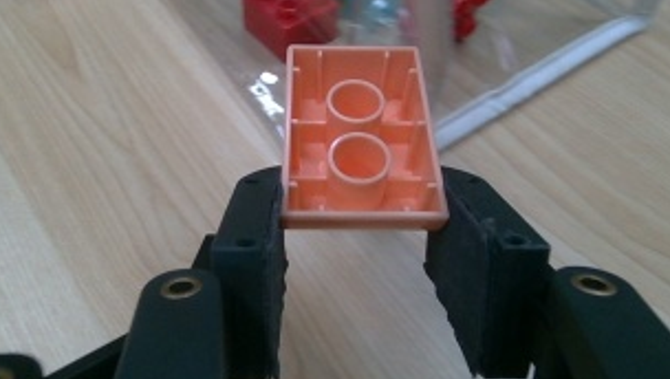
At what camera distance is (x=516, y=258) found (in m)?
0.070

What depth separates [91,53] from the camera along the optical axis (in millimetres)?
202

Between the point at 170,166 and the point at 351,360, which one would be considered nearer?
the point at 351,360

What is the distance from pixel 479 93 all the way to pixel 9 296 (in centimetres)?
19.1

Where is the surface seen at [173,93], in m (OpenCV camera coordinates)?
(-0.067, -0.040, 0.194)

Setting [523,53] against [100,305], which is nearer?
[100,305]

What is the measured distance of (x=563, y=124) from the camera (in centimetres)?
20.6

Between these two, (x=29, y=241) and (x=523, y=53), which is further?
(x=523, y=53)

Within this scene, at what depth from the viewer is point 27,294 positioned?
0.146 metres

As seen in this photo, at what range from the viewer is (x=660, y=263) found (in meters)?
0.174

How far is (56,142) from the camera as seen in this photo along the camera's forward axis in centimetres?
17.6

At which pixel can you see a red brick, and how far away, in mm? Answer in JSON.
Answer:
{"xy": [292, 12], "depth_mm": 196}

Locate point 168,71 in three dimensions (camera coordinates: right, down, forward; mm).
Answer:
(-71, -50, 201)

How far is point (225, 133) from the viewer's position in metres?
0.187

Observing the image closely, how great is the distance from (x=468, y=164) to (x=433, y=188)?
0.107m

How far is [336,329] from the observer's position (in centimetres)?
15.0

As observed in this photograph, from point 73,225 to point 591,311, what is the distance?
15.5cm

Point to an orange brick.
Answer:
[358, 135]
